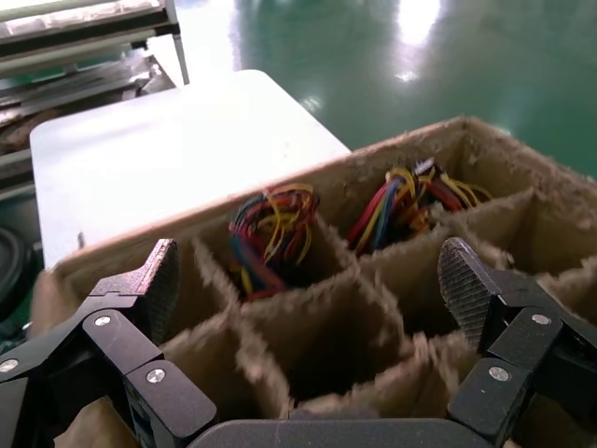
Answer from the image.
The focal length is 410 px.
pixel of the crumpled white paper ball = not in this picture
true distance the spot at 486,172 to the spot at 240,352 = 27.5 centimetres
